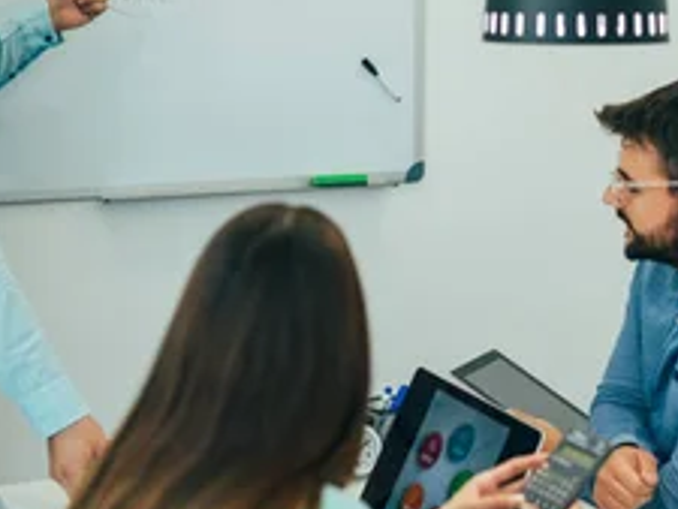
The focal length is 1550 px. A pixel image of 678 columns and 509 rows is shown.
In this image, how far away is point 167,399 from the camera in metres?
1.33

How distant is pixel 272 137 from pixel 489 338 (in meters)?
0.74

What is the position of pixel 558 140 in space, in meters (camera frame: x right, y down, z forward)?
(0.54, -0.28, 3.74)

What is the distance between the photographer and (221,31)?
3.35 meters

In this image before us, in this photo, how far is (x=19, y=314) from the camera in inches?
95.3

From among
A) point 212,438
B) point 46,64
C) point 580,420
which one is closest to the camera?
point 212,438

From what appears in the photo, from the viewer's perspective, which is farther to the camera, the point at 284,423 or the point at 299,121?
the point at 299,121

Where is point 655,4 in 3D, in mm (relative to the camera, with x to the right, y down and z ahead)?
(462, -366, 2226)

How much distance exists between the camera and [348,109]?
3493 mm

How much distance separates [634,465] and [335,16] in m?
1.52

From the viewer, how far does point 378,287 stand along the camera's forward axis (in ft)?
11.8

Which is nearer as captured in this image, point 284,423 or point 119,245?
point 284,423

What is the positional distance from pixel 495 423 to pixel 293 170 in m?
1.52

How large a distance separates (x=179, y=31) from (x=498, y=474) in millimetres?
1699

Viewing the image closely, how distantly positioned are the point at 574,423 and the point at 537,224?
1241 millimetres

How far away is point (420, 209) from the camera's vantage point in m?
3.62

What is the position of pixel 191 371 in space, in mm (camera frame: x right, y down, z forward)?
(-121, 97, 1318)

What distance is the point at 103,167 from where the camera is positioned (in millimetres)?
3295

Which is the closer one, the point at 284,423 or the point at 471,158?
the point at 284,423

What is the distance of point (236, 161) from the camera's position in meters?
3.41

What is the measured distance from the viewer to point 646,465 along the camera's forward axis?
88.9 inches

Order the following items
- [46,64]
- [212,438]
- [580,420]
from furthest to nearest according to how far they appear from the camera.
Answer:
[46,64] > [580,420] > [212,438]

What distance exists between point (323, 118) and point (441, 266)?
0.47m
